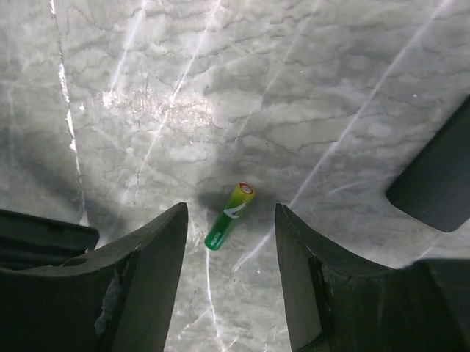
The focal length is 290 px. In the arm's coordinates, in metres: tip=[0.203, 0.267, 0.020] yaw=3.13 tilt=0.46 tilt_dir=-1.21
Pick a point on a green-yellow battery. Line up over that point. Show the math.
Green-yellow battery: at (242, 196)
Going straight down, the gripper lands at: (230, 209)
Gap right in the image ≈ 0.006 m
Gap up in the image ≈ 0.007 m
Image right, in the arm's axes = (cos(yaw), sin(yaw)) = (cos(3.13), sin(3.13)) = (-1.000, 0.012)
Image up, in the arm's axes = (-sin(yaw), cos(yaw)) = (-0.012, -1.000)
Move = gap right · image right + gap up · image up = 0.006 · (-1.000, 0.012) + 0.007 · (-0.012, -1.000) = (-0.006, -0.007) m
New position = tip + move = (0.203, 0.267) + (-0.006, -0.007) = (0.197, 0.260) m
Length of the move = √((-0.006)² + (-0.007)²) = 0.009 m
Already lined up (within 0.02 m)? 0.009 < 0.02, so yes
